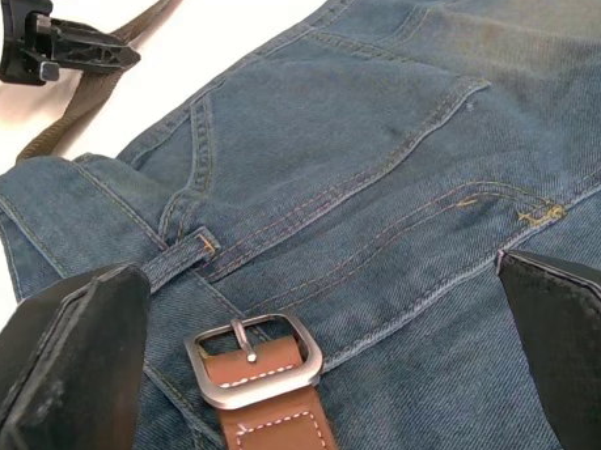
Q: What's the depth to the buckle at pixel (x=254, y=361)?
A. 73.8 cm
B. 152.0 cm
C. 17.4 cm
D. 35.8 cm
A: C. 17.4 cm
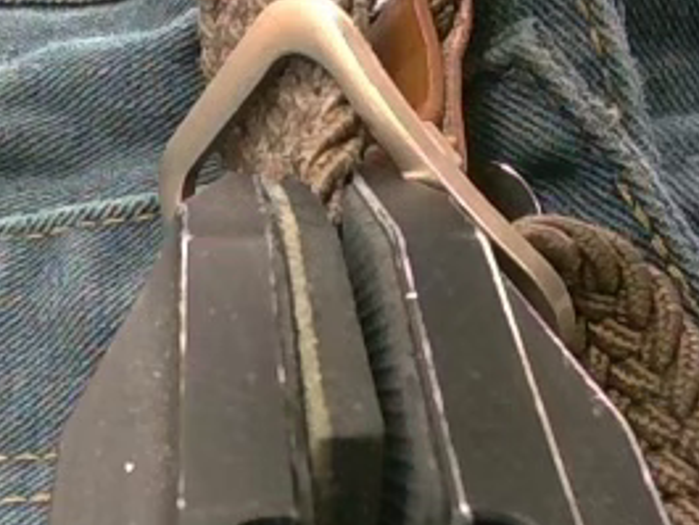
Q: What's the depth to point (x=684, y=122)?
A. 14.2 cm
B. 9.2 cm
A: A. 14.2 cm
